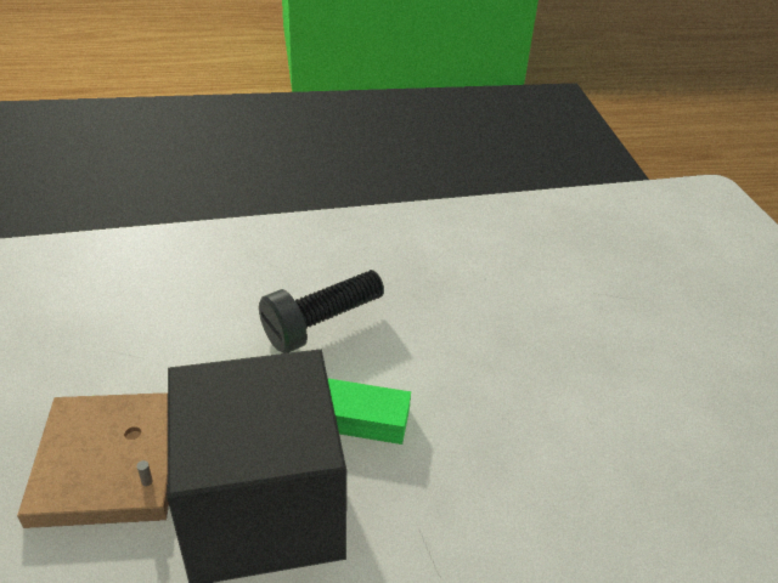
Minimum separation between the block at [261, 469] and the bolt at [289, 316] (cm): 4.8cm
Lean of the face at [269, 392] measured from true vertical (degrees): 90°
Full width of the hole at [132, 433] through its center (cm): 0.7cm
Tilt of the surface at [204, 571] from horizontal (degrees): 90°
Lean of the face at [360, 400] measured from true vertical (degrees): 90°
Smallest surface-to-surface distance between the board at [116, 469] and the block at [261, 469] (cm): 0.5cm
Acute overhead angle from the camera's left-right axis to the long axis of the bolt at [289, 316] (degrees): 35°
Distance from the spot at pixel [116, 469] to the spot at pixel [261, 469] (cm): 9.1cm
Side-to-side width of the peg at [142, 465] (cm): 0.5cm
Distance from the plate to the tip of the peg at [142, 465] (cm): 1.1cm
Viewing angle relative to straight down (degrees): 49°
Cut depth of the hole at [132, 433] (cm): 0.3cm
